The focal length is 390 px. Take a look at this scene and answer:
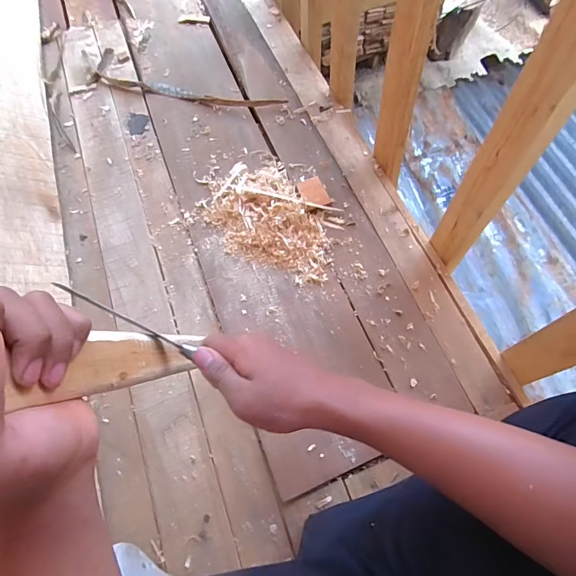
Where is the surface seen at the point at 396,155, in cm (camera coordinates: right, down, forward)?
(19.0, -23.1, 67.4)

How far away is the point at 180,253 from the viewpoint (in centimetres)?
65.8

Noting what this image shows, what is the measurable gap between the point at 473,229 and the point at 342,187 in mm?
240

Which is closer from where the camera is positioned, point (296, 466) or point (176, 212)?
point (296, 466)

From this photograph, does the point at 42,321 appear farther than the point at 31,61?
No

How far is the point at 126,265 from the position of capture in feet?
2.136

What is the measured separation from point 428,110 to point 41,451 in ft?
4.609

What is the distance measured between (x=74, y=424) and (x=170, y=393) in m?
0.353

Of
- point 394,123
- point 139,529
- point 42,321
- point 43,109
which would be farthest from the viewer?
point 43,109

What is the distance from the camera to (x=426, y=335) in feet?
1.880

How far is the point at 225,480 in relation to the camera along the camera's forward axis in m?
0.507

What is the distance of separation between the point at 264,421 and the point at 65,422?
0.474ft

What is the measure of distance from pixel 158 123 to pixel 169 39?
27.2 centimetres

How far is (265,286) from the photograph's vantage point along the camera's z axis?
2.013 feet

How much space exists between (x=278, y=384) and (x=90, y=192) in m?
0.602

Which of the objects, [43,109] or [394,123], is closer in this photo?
[394,123]

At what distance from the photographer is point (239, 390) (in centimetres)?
30.7

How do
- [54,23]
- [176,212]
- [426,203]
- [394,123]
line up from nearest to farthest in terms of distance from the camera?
[394,123], [176,212], [54,23], [426,203]

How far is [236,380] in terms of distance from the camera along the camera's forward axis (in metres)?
0.312

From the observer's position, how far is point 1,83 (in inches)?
29.66

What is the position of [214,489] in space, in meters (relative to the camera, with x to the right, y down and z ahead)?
(-0.096, 0.264, 0.504)

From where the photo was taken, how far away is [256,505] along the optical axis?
0.495m

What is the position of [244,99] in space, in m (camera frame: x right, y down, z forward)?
(-0.089, -0.389, 0.796)
